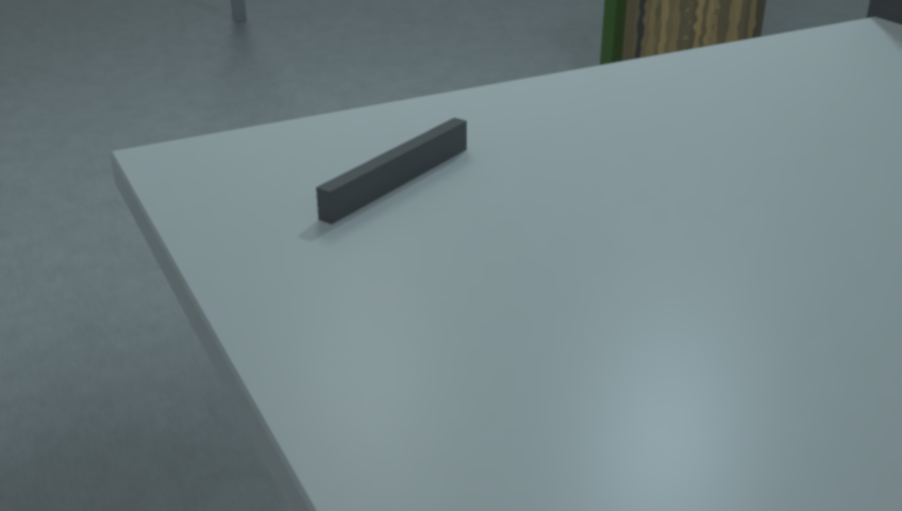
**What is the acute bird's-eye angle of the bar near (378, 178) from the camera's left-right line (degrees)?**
Around 54 degrees.

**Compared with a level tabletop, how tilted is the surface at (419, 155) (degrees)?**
Around 90 degrees.

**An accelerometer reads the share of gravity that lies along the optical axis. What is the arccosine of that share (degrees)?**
Around 61 degrees.

